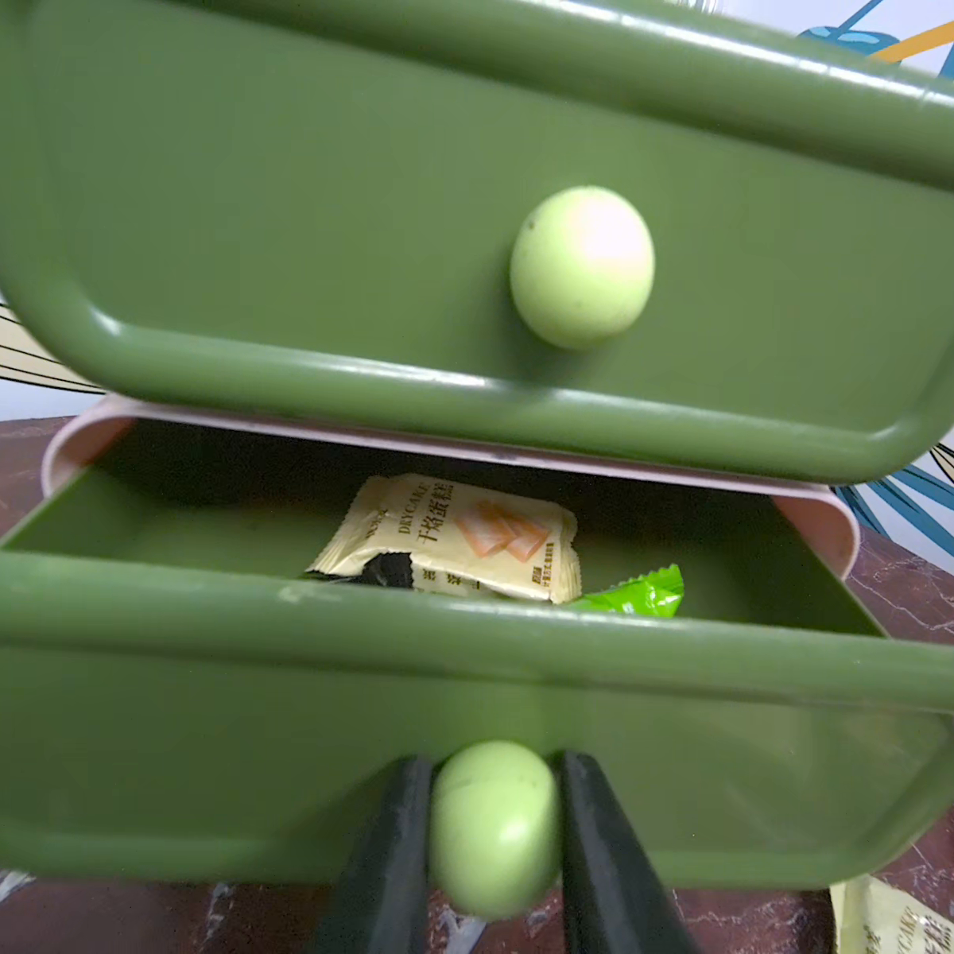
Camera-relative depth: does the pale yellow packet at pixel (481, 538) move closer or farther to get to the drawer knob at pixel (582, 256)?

closer

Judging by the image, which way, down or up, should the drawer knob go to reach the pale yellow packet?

down

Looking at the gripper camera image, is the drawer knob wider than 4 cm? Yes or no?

no

